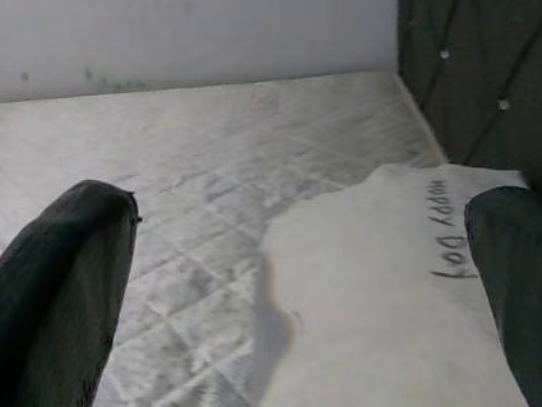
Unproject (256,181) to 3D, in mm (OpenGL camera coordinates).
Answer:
(-25, 38, -900)

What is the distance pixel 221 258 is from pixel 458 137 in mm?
417

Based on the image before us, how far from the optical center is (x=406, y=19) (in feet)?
3.698

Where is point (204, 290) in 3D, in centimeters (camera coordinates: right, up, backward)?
(-8.7, -11.2, -68.0)

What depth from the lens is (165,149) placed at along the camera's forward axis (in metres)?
1.047

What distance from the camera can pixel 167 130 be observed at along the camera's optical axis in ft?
3.702

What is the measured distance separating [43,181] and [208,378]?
602 mm

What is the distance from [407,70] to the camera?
115.1 cm

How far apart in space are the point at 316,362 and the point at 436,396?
7.8cm

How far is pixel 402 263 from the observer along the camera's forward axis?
1.411 ft

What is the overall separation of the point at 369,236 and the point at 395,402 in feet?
0.557

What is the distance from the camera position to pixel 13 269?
6.7cm

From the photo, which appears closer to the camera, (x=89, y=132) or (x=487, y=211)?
(x=487, y=211)

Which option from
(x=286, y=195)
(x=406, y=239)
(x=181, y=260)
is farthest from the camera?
(x=286, y=195)

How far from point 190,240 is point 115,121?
0.554 m

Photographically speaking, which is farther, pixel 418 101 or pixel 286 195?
pixel 418 101

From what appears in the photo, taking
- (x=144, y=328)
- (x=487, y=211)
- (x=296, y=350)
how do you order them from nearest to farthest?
(x=487, y=211) → (x=296, y=350) → (x=144, y=328)

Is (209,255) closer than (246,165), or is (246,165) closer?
(209,255)

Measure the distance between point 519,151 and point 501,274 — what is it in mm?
565

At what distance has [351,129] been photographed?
1031 millimetres

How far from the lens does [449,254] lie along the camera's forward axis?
1.429ft

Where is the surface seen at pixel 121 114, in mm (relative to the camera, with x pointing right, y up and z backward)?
(-363, 217, -1240)

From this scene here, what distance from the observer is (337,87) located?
1.223m
